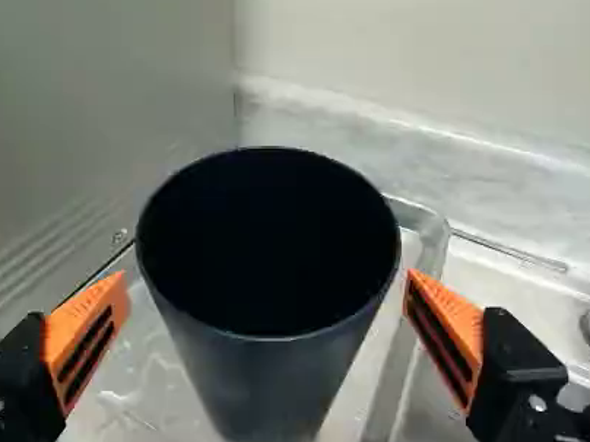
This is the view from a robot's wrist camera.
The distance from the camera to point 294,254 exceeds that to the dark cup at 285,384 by 6.7 centimetres.
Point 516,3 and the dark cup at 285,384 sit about 32.2 centimetres from each other.
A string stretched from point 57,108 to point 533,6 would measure 34.2 centimetres.
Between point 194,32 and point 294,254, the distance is 20.5 centimetres.
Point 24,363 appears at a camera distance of 9.7 centimetres.
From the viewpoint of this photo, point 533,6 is 26.9 centimetres away.
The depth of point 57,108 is 18.4 centimetres.
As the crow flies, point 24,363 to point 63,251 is 15.3 centimetres.
